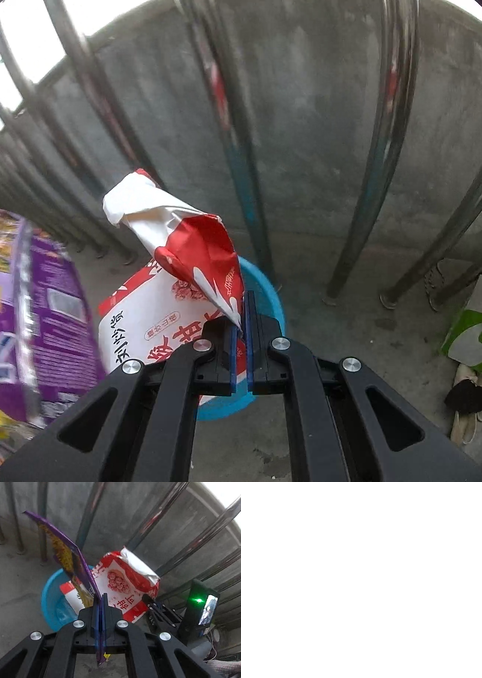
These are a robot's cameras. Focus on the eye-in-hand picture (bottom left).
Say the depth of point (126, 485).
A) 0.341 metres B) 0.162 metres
A) 0.341 metres
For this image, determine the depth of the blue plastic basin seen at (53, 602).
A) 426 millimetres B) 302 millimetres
A) 426 millimetres
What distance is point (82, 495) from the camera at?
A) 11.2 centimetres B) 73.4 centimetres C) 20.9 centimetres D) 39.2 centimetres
D) 39.2 centimetres
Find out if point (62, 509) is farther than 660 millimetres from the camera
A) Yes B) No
B) No
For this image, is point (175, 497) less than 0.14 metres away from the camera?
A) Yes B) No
B) No
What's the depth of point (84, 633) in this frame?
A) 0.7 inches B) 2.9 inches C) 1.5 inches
B) 2.9 inches
